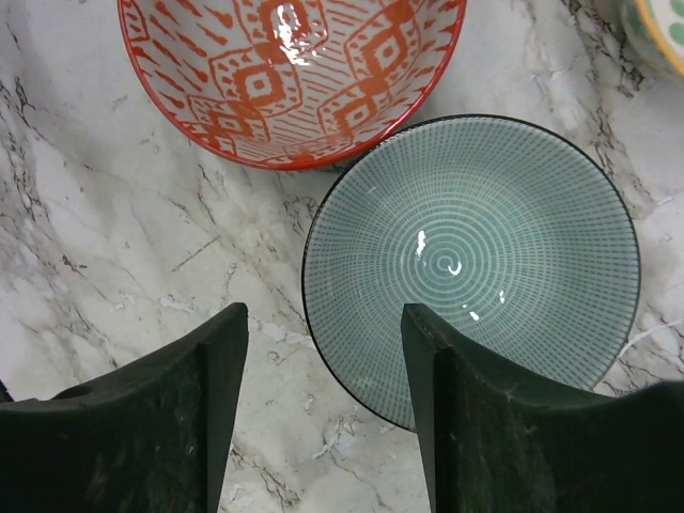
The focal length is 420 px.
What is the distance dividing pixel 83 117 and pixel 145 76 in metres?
0.09

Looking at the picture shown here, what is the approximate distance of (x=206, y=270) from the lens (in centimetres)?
21.2

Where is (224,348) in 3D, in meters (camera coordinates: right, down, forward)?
(-0.033, 0.025, 0.117)

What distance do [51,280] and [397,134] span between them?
0.20 meters

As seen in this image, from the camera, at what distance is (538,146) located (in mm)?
141

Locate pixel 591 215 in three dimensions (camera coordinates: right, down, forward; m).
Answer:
(0.087, -0.015, 0.146)

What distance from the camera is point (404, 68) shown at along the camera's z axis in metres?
0.17

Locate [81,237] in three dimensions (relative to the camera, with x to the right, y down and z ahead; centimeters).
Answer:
(-13.6, -1.1, 21.6)

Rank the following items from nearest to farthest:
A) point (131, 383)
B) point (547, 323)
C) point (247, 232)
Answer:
point (131, 383) → point (547, 323) → point (247, 232)

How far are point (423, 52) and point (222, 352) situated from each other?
0.12 meters

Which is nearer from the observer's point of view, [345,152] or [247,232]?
[345,152]

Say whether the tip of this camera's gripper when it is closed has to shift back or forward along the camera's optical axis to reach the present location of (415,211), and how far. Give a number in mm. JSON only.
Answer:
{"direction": "forward", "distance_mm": 43}

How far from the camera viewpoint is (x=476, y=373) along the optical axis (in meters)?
0.08

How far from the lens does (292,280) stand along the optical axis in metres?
0.21

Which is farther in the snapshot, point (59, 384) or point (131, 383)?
point (59, 384)

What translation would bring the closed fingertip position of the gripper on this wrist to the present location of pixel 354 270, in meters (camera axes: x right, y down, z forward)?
(0.011, -0.013, 0.029)

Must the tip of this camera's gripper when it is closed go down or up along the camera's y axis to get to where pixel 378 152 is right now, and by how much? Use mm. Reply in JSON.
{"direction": "up", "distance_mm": 54}

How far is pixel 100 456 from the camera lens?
0.188 ft

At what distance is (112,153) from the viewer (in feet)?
0.69

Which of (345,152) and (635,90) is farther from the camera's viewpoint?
(635,90)

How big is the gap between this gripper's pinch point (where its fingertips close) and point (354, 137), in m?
0.06

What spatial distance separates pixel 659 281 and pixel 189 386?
20.6 cm

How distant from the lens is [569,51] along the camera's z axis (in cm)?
18.3

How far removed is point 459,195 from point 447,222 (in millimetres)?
14

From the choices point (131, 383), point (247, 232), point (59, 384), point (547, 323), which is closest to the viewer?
point (131, 383)

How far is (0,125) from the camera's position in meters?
0.21

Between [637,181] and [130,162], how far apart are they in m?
0.24
